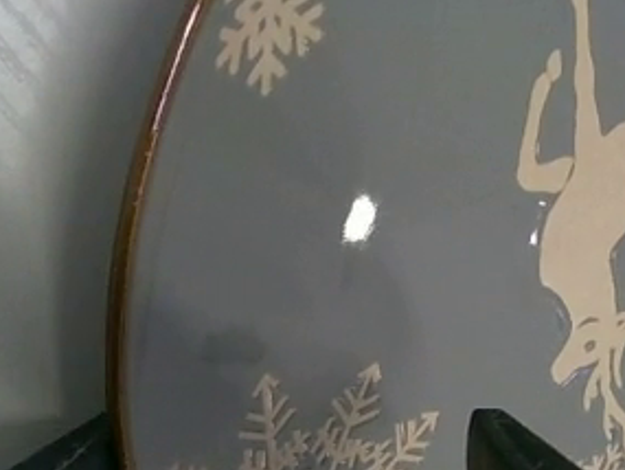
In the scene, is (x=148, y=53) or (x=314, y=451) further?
(x=314, y=451)

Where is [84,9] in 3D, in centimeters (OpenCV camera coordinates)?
(-3.2, -3.2, 12.7)

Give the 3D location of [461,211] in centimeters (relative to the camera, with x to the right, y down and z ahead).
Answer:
(3.0, -0.4, 17.1)

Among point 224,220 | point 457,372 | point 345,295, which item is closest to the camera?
point 224,220

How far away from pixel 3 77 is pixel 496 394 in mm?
124

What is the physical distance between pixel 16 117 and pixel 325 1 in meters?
0.049

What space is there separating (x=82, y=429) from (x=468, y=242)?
8.7 centimetres

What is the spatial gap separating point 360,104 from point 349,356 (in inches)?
1.84

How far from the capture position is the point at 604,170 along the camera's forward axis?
0.643ft

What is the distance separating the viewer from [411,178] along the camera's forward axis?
0.160m

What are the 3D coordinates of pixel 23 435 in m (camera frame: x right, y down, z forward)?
(-0.046, 0.032, 0.136)

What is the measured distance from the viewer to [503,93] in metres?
0.169

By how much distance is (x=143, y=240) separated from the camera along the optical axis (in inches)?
4.67

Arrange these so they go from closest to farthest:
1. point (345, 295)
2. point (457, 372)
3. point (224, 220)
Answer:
point (224, 220), point (345, 295), point (457, 372)

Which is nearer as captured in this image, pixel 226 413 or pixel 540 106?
pixel 226 413

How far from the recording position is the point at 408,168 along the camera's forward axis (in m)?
0.159

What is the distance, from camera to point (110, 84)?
13.1 centimetres

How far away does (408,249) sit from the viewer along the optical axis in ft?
0.540

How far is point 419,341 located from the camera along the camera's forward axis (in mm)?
174

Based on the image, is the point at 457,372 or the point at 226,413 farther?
the point at 457,372

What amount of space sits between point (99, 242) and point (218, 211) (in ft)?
0.068

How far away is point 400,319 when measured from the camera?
169 millimetres

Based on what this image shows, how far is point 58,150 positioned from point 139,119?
0.013 metres
